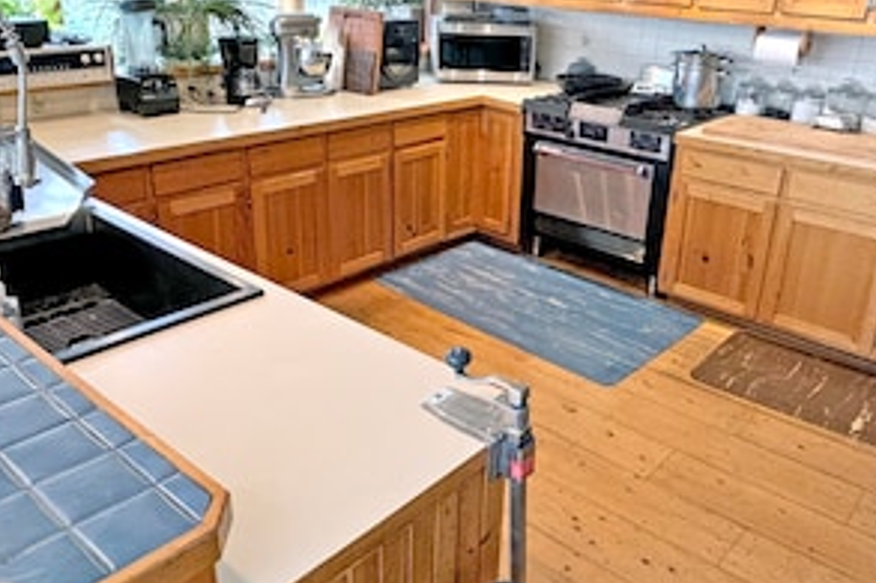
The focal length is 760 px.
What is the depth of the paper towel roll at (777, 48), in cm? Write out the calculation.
Opposite edges: (752, 43), (809, 50)
Physical span ≈ 27.2 cm
Span in pixels = √((809 - 752)² + (50 - 43)²) = 57 px
Distance from the camera = focal length · physical span / span in pixels = 760 · 27.2 / 57 = 362.7 cm
